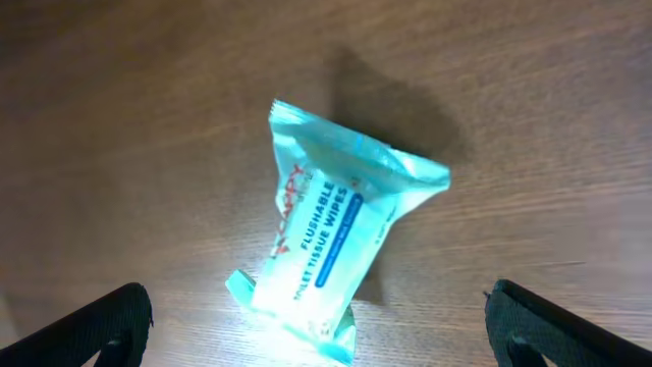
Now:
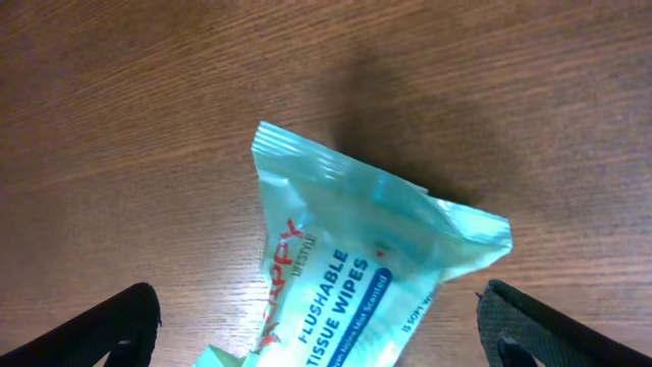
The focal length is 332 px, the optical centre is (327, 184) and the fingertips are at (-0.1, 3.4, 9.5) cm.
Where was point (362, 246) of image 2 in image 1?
[343, 179]
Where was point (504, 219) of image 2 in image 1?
[445, 167]
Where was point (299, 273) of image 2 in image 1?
[302, 199]
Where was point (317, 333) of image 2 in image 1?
[314, 242]
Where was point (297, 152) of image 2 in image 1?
[301, 121]
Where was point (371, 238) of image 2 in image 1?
[349, 174]
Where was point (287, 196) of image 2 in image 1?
[294, 149]
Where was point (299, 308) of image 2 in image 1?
[301, 224]
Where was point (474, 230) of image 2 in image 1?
[422, 173]
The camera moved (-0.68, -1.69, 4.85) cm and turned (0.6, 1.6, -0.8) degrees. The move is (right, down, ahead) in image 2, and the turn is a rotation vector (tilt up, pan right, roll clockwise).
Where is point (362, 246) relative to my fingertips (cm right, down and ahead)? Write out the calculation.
Match in image 1: (343, 179)
Lens distortion: small
With the camera's turn undone = (343, 179) rotated by (-0.6, -1.6, 0.8) degrees = (334, 183)
Shift in y = 183 - 246 = -63 px
Pixels from centre = 183 - 184 = -1 px
Depth = (focal length * move down - pixels from centre * move ahead) / shift = (332 * (-1.69) - (-1) * 4.85) / (-63) = (-561.08 - (-4.85)) / (-63) = -556.23 / (-63) = 8.8 cm
Right of the camera = (x - centre x) * depth / focal length = (362 - 327) * 8.8 / 332 = 0.9 cm
Down from the camera = (y - centre y) * depth / focal length = (246 - 184) * 8.8 / 332 = 1.6 cm
Offset = (right, down, depth) - fingertips = (0.9, 1.6, 8.8) - (-0.1, 3.4, 9.5) = (1.0, -1.8, -0.7) cm
Between the fingers? no
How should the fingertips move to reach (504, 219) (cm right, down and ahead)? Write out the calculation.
Match in image 1: (445, 167)
Lens distortion: small
With the camera's turn undone = (445, 167) rotated by (-0.6, -1.6, 0.8) degrees = (435, 172)
Shift in x = 435 - 504 = -69 px
Pixels from centre = 435 - 327 = 108 px
Depth = (focal length * move right - pixels from centre * move ahead) / shift = (332 * (-0.68) - 108 * 4.85) / (-69) = (-225.76 - 523.8) / (-69) = -749.56 / (-69) = 10.9 cm
Right of the camera = (x - centre x) * depth / focal length = (504 - 327) * 10.9 / 332 = 5.8 cm
Down from the camera = (y - centre y) * depth / focal length = (219 - 184) * 10.9 / 332 = 1.1 cm
Offset = (right, down, depth) - fingertips = (5.8, 1.1, 10.9) - (-0.1, 3.4, 9.5) = (5.9, -2.3, 1.4) cm
Between the fingers? no
